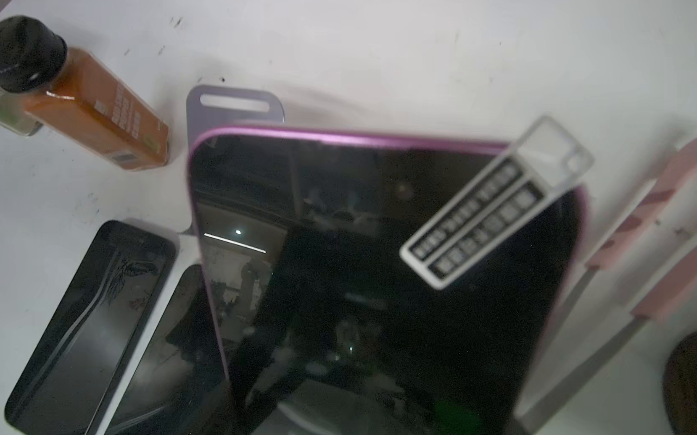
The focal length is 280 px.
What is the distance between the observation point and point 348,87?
0.263 meters

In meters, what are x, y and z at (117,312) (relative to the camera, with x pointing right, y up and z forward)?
(-0.174, -0.067, 0.214)

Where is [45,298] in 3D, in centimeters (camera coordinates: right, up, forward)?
(-24.6, -6.2, 23.3)

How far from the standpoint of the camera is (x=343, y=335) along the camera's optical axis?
6.1cm

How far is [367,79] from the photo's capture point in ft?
0.863

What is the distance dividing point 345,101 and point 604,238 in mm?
224

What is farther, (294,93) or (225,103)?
(294,93)

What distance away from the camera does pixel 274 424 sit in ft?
0.260

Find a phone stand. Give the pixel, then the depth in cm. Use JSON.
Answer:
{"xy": [235, 103], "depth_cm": 16.3}

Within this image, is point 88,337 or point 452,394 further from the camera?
point 88,337

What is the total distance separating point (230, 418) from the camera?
0.230 feet

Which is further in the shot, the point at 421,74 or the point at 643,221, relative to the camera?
the point at 421,74

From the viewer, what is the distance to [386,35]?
0.277 m

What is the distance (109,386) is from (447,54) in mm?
368

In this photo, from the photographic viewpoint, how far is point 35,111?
0.604ft

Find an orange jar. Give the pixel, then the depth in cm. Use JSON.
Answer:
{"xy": [94, 107], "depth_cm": 19.4}

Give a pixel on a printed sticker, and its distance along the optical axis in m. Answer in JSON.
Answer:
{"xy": [492, 208], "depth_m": 0.045}

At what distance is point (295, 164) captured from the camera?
0.050 meters

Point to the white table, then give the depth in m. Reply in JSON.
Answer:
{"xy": [386, 42], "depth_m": 0.275}

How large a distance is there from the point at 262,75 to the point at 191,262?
17.5 cm

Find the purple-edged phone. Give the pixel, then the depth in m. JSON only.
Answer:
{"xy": [386, 326], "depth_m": 0.058}

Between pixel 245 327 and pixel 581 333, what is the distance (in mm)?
215
